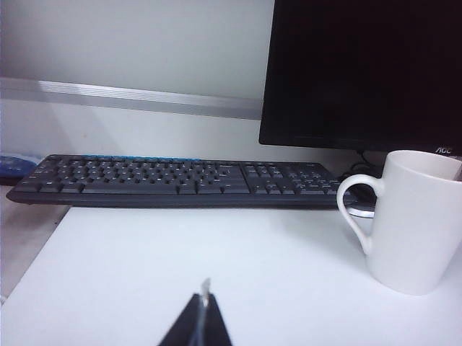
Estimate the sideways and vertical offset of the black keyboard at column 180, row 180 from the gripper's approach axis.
left by 7.1 centimetres, then down by 14.2 centimetres
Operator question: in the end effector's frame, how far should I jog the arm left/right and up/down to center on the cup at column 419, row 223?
right by 16.6 centimetres, then down by 9.8 centimetres
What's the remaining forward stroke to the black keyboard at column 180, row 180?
approx. 31.6 centimetres
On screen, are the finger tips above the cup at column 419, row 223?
no
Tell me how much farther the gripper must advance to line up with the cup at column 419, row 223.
approx. 16.7 centimetres
